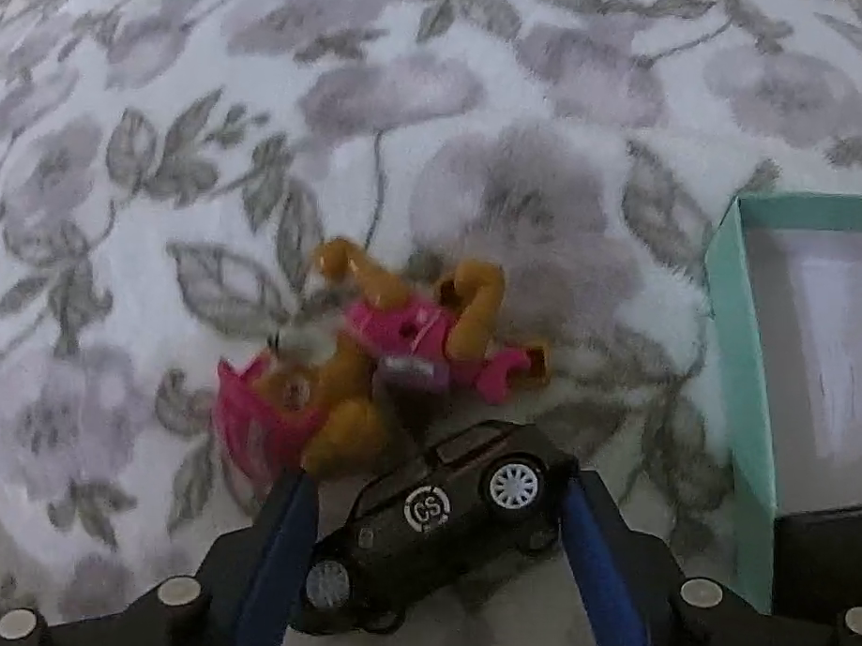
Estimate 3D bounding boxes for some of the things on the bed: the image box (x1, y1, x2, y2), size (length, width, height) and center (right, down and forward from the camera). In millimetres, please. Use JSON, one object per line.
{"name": "pink and orange toy figure", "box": [314, 238, 549, 404], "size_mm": [58, 34, 26], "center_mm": [0, 3, 146]}

